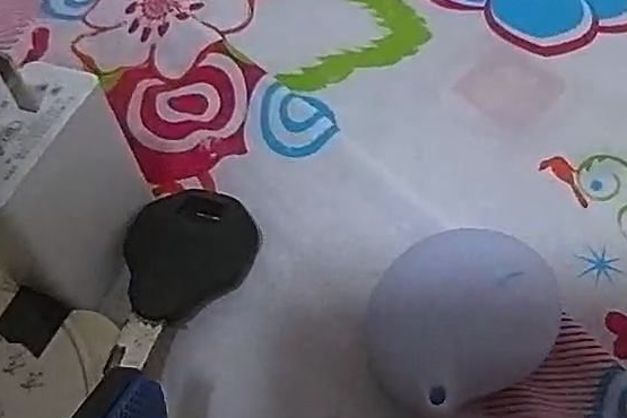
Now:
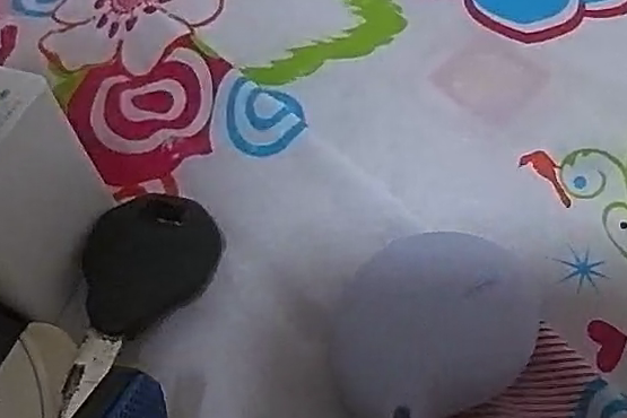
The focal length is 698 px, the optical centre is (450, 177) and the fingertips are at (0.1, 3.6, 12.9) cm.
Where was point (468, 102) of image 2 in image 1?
[489, 110]
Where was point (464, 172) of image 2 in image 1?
[487, 174]
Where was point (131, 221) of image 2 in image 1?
[172, 216]
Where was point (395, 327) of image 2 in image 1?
[428, 314]
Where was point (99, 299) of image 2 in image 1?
[141, 288]
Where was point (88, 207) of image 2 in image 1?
[129, 201]
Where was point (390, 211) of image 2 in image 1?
[418, 210]
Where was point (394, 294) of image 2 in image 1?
[426, 285]
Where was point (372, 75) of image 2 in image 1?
[398, 83]
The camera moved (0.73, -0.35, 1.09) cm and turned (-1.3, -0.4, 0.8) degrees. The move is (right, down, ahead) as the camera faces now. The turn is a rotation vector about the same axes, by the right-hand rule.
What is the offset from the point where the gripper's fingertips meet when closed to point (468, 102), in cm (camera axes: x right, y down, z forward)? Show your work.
Same point in image 1: (489, 110)
Lens distortion: small
Corrected for the turn = (489, 110) rotated by (1.3, 0.4, -0.8) degrees = (493, 93)
Parallax in x = 493 − 468 = 25 px
Pixels from centre = 493 − 450 = 43 px
Depth = (focal length × move right − pixels from centre × move ahead) ÷ parallax = (698 × 0.73 − 43 × 1.09) ÷ 25 = (509.54 − 46.87) ÷ 25 = 462.67 ÷ 25 = 18.5 cm
Right of the camera = (x − centre x) × depth ÷ focal length = (468 − 450) × 18.5 ÷ 698 = 0.5 cm
Down from the camera = (y − centre y) × depth ÷ focal length = (102 − 177) × 18.5 ÷ 698 = -2.0 cm
Offset = (right, down, depth) − fingertips = (0.5, -2.0, 18.5) − (0.1, 3.6, 12.9) = (0.4, -5.6, 5.6) cm
Is that point where the fingertips would close? no
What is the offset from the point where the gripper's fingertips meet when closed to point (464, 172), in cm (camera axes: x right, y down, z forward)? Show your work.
Same point in image 1: (487, 174)
Lens distortion: small
Corrected for the turn = (487, 174) rotated by (1.3, 0.4, -0.8) degrees = (492, 158)
Parallax in x = 492 − 464 = 28 px
Pixels from centre = 492 − 450 = 42 px
Depth = (focal length × move right − pixels from centre × move ahead) ÷ parallax = (698 × 0.73 − 42 × 1.09) ÷ 28 = (509.54 − 45.78) ÷ 28 = 463.76 ÷ 28 = 16.6 cm
Right of the camera = (x − centre x) × depth ÷ focal length = (464 − 450) × 16.6 ÷ 698 = 0.3 cm
Down from the camera = (y − centre y) × depth ÷ focal length = (172 − 177) × 16.6 ÷ 698 = -0.1 cm
Offset = (right, down, depth) − fingertips = (0.3, -0.1, 16.6) − (0.1, 3.6, 12.9) = (0.2, -3.7, 3.7) cm
Is that point where the fingertips would close? no
